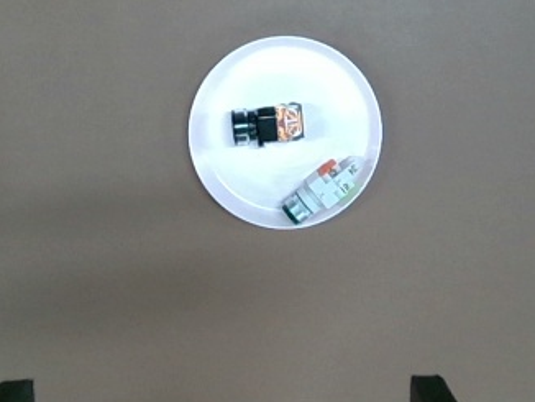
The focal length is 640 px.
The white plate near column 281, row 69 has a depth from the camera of 61.2 centimetres.
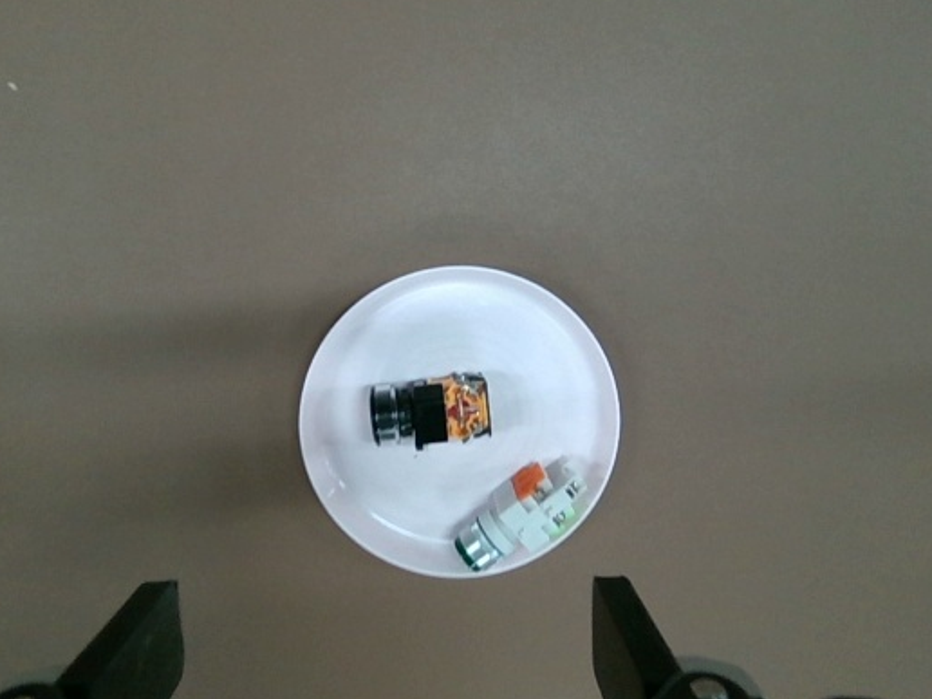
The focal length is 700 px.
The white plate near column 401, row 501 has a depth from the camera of 42.4 centimetres.
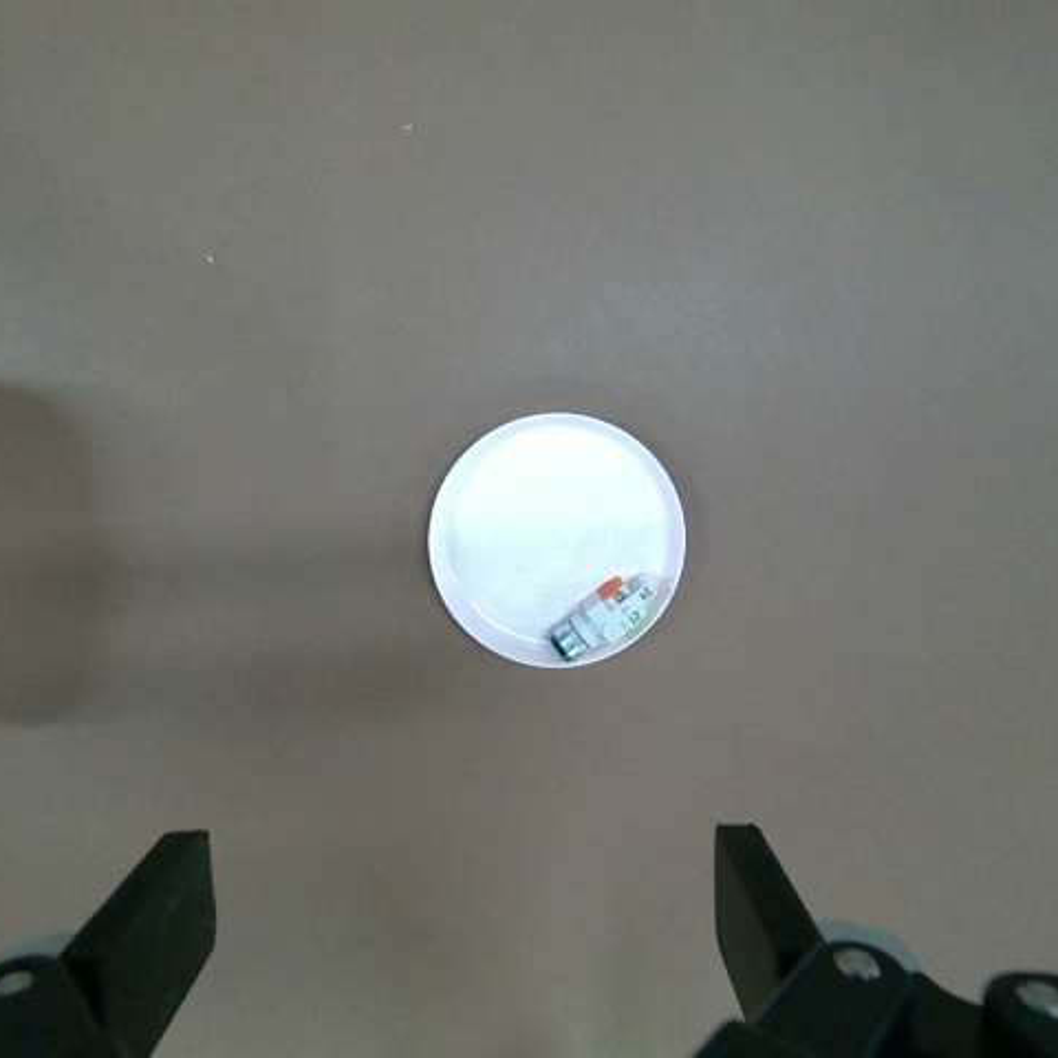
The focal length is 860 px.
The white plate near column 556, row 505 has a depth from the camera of 62.4 centimetres.
